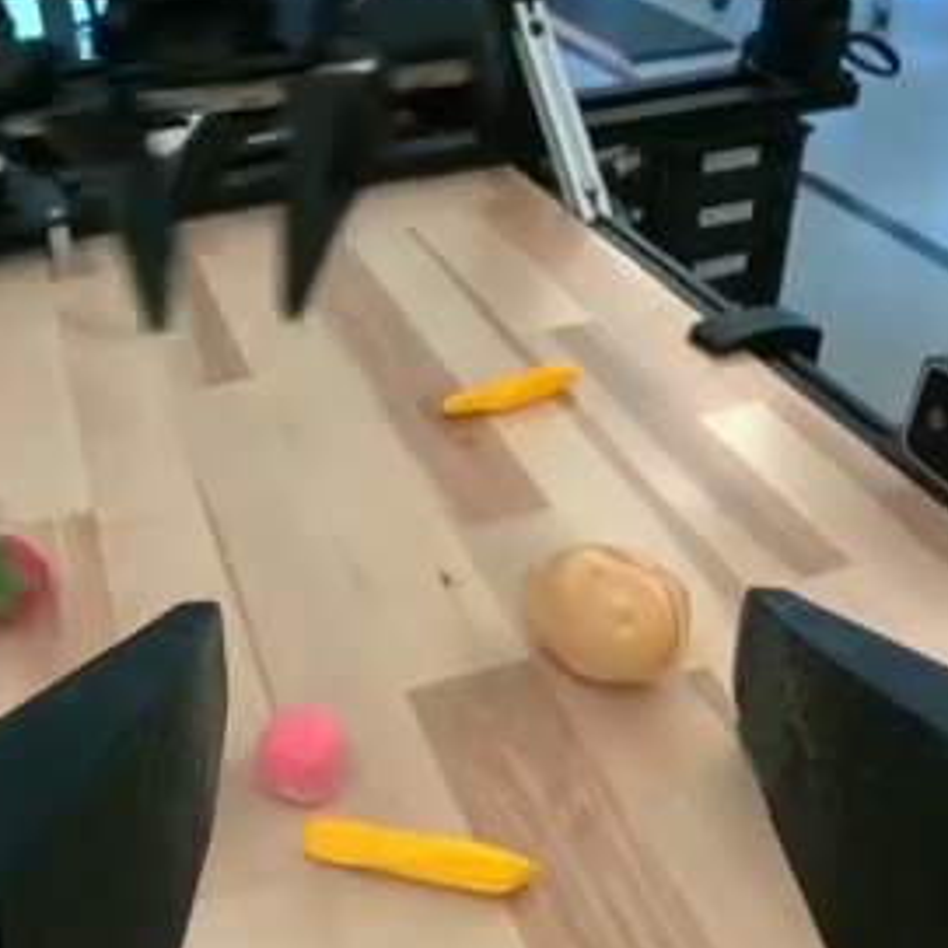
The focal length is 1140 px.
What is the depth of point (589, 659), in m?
0.365
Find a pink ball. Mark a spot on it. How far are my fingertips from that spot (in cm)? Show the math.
Where the fingertips would meet: at (477, 647), depth ≈ 11.0 cm
Pink ball: at (302, 739), depth ≈ 33.9 cm
Forward = object depth − fingertip depth = 33.9 − 11.0 = 22.9 cm
Right of the fingertips ≈ -3.1 cm
Down from the fingertips ≈ 6.8 cm
Total distance = √(forward² + right² + down²) = √(22.9² + (-3.1)² + 6.8²) = 24.1 cm
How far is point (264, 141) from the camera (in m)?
0.787
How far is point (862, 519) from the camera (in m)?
0.443
